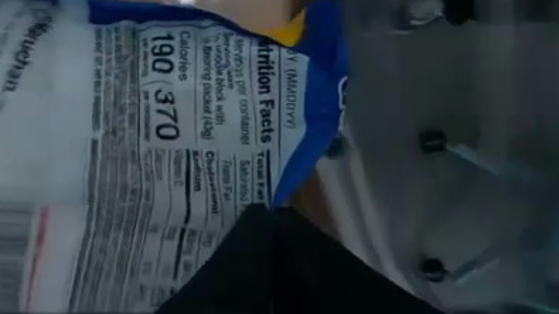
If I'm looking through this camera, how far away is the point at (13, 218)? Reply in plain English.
That's 0.113 m.

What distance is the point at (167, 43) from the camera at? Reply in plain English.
About 0.118 m.

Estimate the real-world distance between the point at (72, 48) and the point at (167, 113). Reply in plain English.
It's about 0.030 m.

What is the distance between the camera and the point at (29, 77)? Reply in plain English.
0.111 m from the camera.

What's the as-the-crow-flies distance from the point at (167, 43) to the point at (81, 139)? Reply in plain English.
Around 0.034 m.

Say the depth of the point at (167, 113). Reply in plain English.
Depth: 0.117 m.

